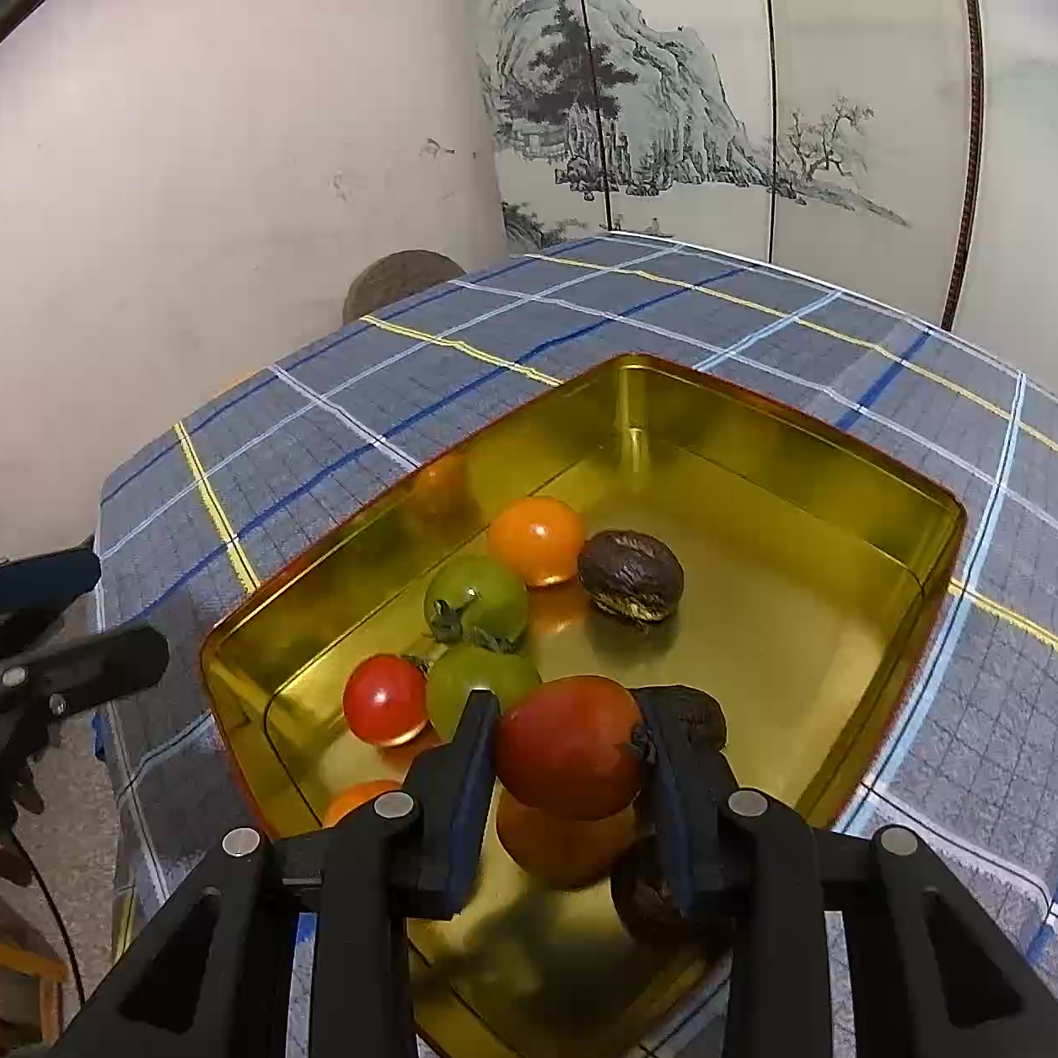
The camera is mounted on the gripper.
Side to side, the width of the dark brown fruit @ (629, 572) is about 1.5 in.
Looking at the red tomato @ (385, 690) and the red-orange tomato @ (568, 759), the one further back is the red tomato.
